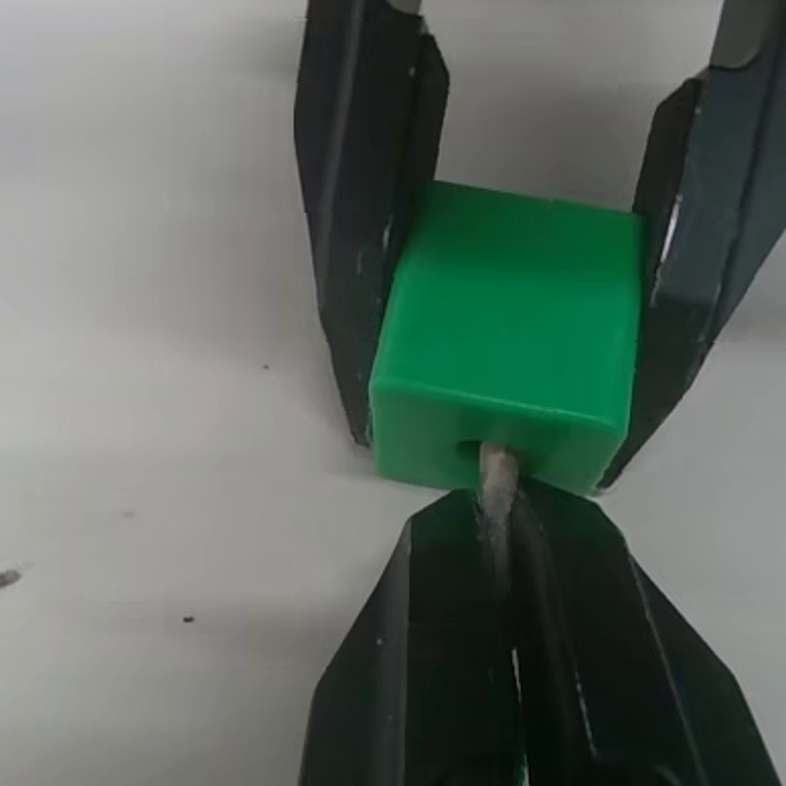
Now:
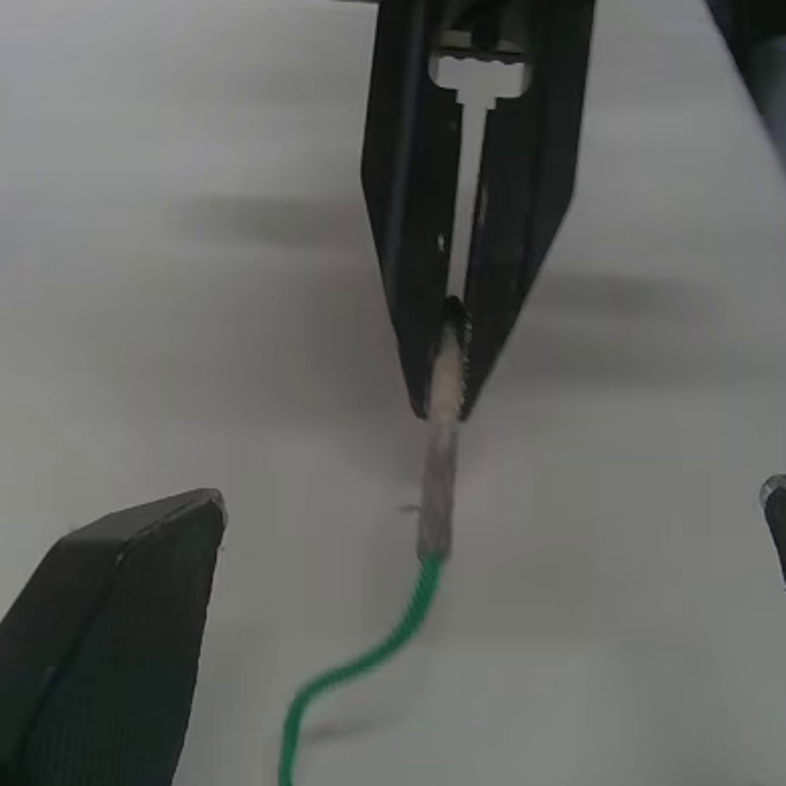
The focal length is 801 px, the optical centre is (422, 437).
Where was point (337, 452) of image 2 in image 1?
[340, 457]
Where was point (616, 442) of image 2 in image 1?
[726, 452]
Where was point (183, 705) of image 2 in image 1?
on the gripper
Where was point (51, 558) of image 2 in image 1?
on the gripper
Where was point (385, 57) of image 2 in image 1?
moved
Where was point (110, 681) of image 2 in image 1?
on the gripper
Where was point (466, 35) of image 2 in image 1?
out of view
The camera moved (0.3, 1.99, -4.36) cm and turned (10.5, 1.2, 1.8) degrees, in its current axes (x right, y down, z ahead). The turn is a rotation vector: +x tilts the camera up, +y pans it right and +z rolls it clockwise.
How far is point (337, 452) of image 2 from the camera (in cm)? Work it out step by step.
Match in image 1: (340, 457)
Lens distortion: small
With the camera's turn undone = (340, 457) rotated by (-10.5, -1.2, -1.8) degrees = (324, 609)
Parallax in y = 609 - 452 = 157 px
Pixels from centre = 609 - 437 = 172 px
Depth = (focal length * move down - pixels from centre * move ahead) / parallax = (801 * 1.99 - 172 * (-4.36)) / 157 = (1593.99 - (-749.92)) / 157 = 2343.91 / 157 = 14.9 cm
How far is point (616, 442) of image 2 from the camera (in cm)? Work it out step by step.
Match in image 1: (726, 452)
Lens distortion: small
With the camera's turn undone = (726, 452) rotated by (-10.5, -1.2, -1.8) degrees = (715, 591)
Parallax in y = 591 - 442 = 149 px
Pixels from centre = 591 - 437 = 154 px
Depth = (focal length * move down - pixels from centre * move ahead) / parallax = (801 * 1.99 - 154 * (-4.36)) / 149 = (1593.99 - (-671.44)) / 149 = 2265.43 / 149 = 15.2 cm
